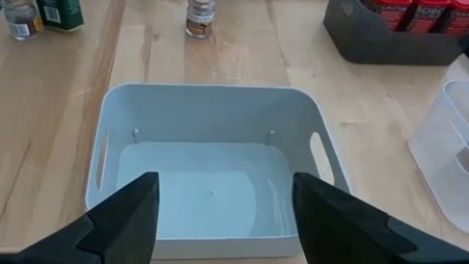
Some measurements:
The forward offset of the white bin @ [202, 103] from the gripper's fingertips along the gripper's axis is 21.9 cm.
